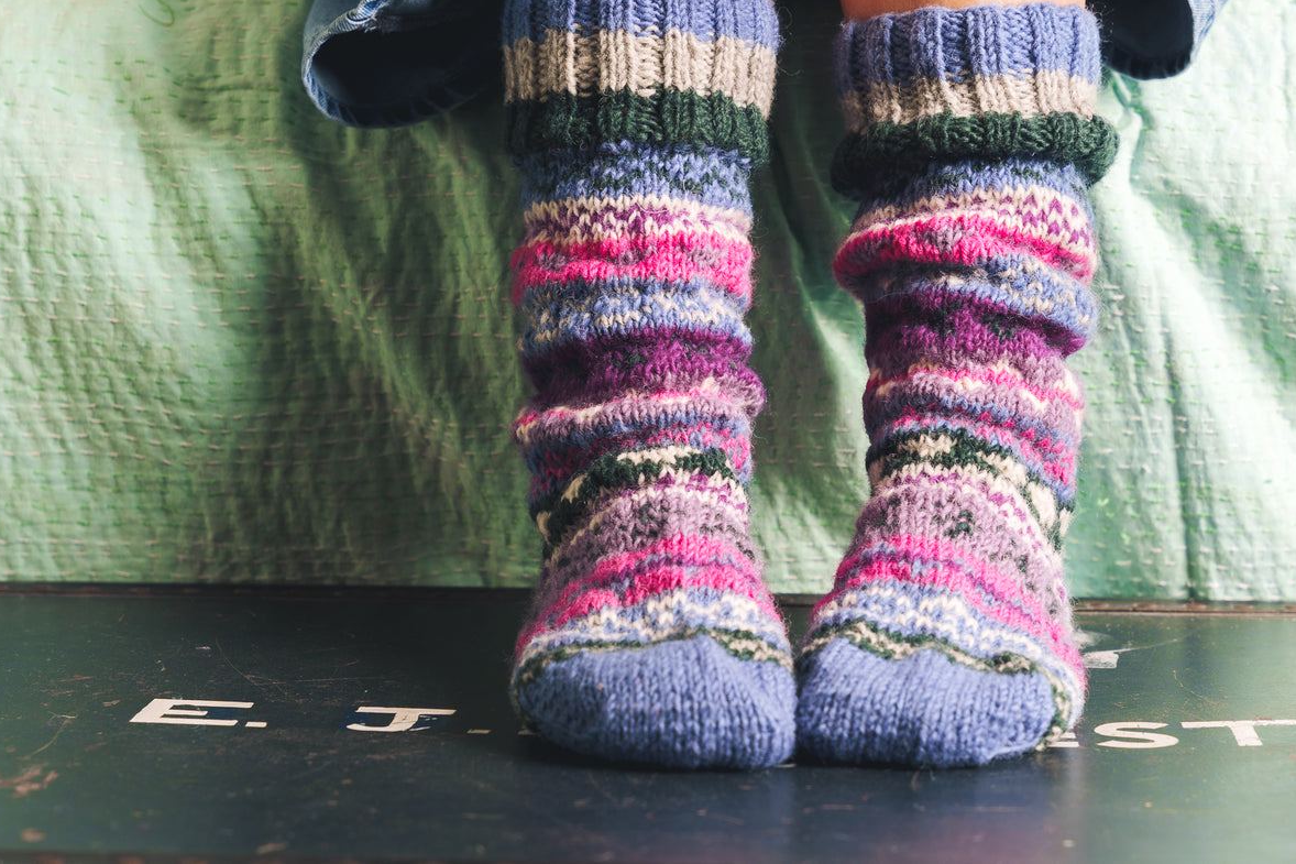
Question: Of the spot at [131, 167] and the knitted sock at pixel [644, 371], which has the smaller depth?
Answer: the knitted sock at pixel [644, 371]

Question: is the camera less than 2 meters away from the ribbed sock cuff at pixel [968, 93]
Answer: yes

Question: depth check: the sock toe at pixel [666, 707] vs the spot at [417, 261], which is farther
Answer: the spot at [417, 261]

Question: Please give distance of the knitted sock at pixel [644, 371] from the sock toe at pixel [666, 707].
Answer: roughly 15.3 centimeters

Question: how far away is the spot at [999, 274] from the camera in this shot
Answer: roughly 74.6 centimeters

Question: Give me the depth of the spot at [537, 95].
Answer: roughly 75.2 centimeters

